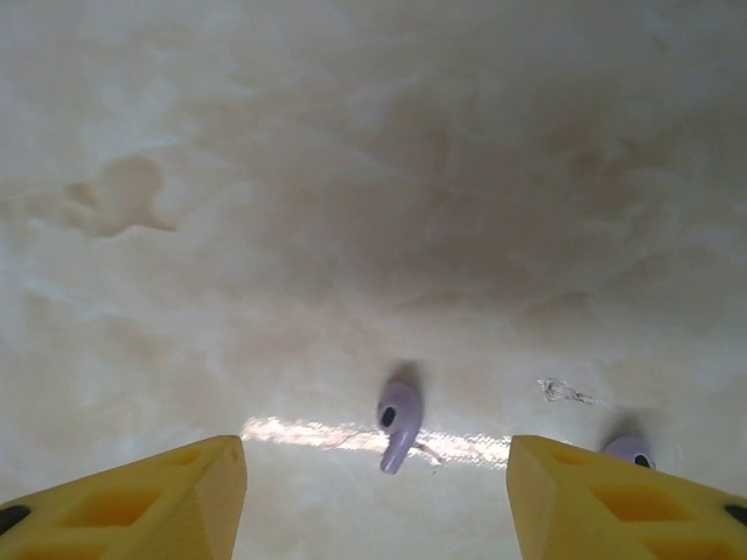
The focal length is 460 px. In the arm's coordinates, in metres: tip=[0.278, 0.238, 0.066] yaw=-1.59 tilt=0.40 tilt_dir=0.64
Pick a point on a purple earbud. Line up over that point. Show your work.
Purple earbud: pixel (400, 405)
Spot straight below the gripper: (418, 371)
Gap right in the image ≈ -0.003 m
Gap up in the image ≈ -0.006 m
Image right, in the arm's axes = (cos(yaw), sin(yaw)) = (cos(-1.59), sin(-1.59)) = (-0.019, -1.000)
Image up, in the arm's axes = (-sin(yaw), cos(yaw)) = (1.000, -0.019)
Move = gap right × image right + gap up × image up = -0.003 × (-0.019, -1.000) + (-0.006) × (1.000, -0.019) = (-0.006, 0.003) m
New position = tip + move = (0.278, 0.238) + (-0.006, 0.003) = (0.272, 0.241) m
Distance to move = √((-0.006)² + 0.003²) = 0.007 m
Lined up before the move (within 0.02 m)? 0.007 < 0.02, so yes
